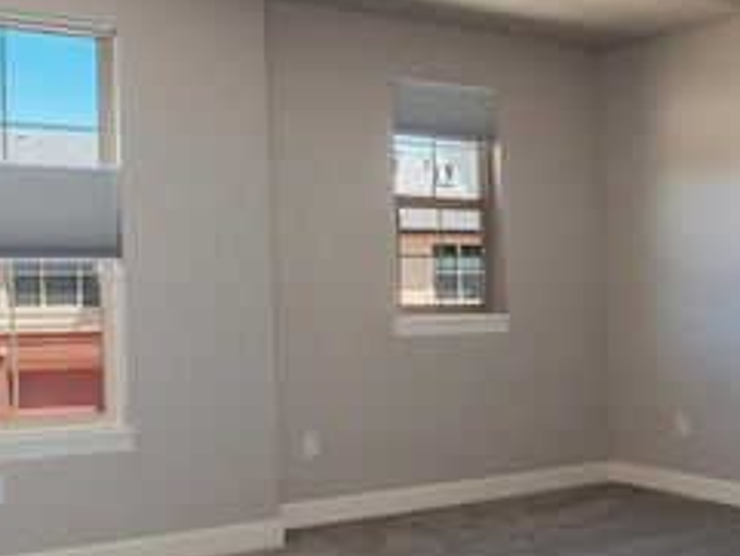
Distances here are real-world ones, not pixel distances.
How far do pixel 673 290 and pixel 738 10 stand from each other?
5.12 feet

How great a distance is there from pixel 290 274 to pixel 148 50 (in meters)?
1.38

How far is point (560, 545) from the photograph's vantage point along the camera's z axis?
4734 millimetres

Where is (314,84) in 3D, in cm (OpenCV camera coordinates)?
(-32, -101, 543)

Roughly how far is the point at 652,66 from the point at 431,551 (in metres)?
3.41

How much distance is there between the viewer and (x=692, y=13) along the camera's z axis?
583 centimetres

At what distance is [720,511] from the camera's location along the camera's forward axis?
18.1 feet

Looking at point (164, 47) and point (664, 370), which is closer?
point (164, 47)

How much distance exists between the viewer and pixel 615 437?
650 cm

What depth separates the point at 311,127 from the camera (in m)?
5.40

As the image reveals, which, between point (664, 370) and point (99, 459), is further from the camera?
point (664, 370)

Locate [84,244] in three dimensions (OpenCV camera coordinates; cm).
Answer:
(-129, -14, 428)

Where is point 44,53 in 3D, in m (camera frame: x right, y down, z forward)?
(-1.47, -0.98, 4.38)

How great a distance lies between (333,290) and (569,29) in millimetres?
2139

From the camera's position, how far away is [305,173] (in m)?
5.36

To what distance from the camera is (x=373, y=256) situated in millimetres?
5578

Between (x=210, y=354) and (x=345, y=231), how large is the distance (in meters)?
1.25

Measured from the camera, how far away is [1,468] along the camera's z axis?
3.99m

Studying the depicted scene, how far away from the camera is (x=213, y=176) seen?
4680 mm

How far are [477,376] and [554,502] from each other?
0.88 metres
